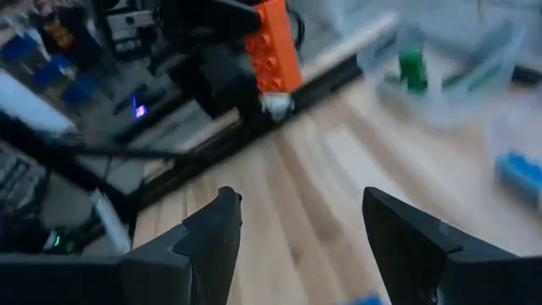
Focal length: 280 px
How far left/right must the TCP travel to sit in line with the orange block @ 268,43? Something like 17 mm left.
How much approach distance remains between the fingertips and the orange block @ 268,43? 130 mm ahead.
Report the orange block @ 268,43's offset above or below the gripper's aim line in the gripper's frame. Move 61 mm up.
